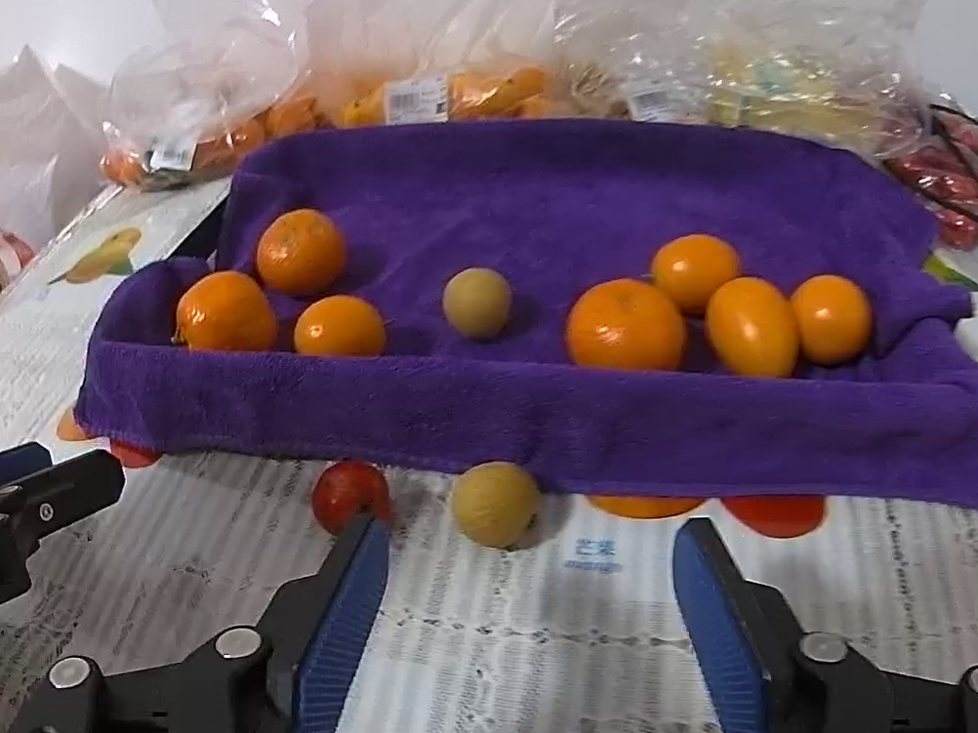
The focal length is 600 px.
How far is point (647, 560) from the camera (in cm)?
16.9
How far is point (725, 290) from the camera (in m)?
0.21
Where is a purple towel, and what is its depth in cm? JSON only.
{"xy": [567, 186], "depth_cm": 32.4}
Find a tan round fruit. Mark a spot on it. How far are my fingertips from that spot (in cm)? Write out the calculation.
Where the fingertips would meet: at (534, 541), depth ~ 12.9 cm
Tan round fruit: at (476, 304), depth ~ 22.3 cm
Ahead = object depth - fingertip depth = 22.3 - 12.9 = 9.4 cm
Right of the fingertips ~ -2.1 cm
Down from the fingertips ~ -6.3 cm
Straight-line distance = sqrt(ahead**2 + right**2 + down**2) = sqrt(9.4**2 + (-2.1)**2 + (-6.3)**2) = 11.5 cm
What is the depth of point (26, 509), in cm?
12.2
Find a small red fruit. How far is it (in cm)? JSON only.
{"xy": [350, 495], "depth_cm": 16.8}
